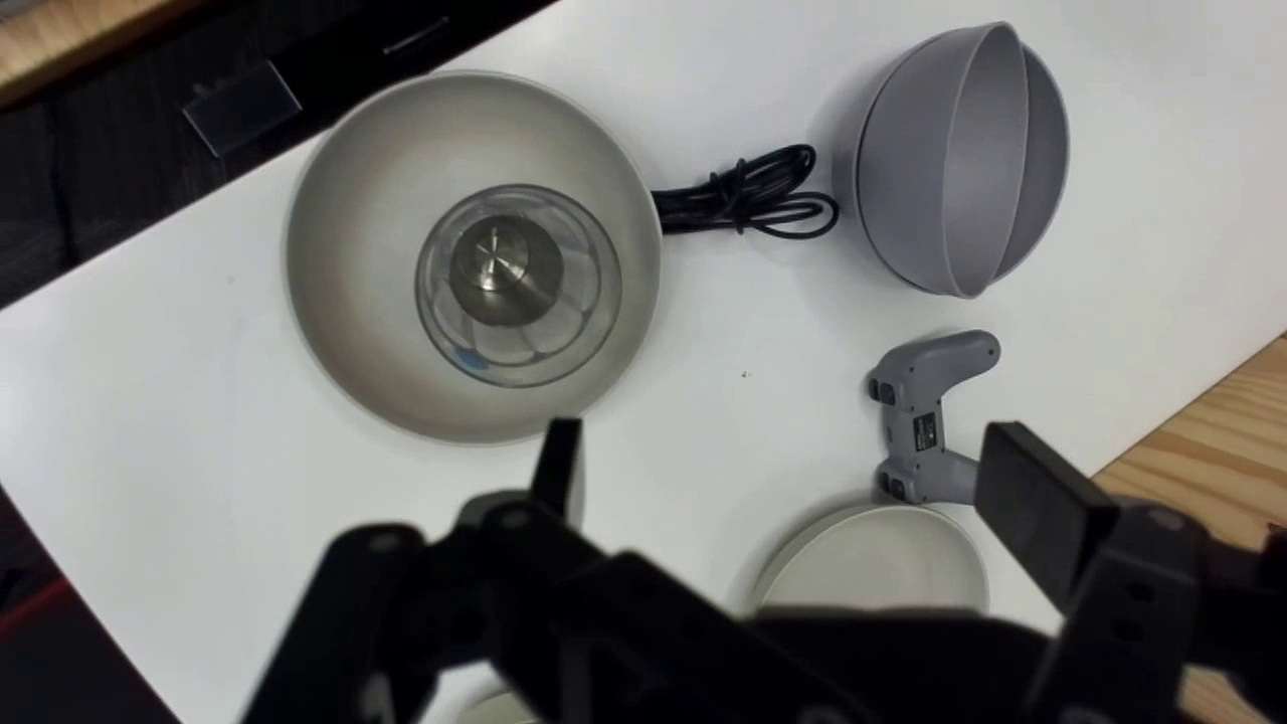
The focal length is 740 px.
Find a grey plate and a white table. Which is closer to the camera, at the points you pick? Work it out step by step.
Grey plate: pixel (352, 260), depth ≈ 44.9 cm
White table: pixel (694, 341), depth ≈ 54.2 cm
Comparison: 44.9 < 54.2
Closer to the camera: grey plate
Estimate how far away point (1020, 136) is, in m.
0.535
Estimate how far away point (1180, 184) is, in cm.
64.7
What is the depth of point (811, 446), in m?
0.598
